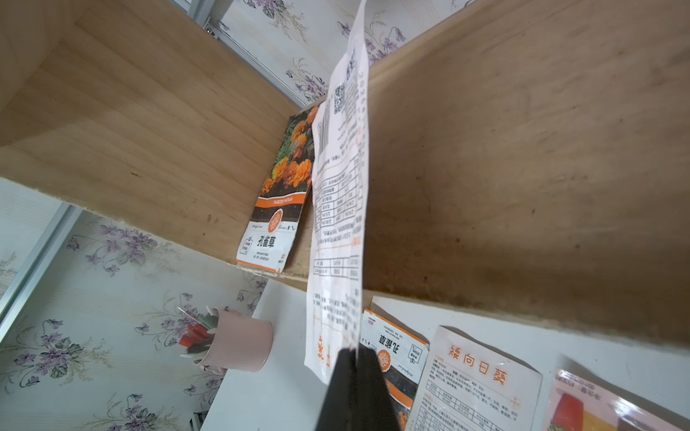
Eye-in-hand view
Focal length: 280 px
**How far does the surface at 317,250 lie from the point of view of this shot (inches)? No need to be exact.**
Estimated at 6in.

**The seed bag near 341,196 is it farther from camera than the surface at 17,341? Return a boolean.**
False

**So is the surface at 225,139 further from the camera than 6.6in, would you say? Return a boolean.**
True

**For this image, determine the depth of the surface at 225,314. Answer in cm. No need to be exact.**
Depth: 54cm.

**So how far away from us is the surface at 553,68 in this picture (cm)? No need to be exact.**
13cm.

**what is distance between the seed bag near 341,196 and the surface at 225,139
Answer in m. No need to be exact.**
They're about 0.23m apart.

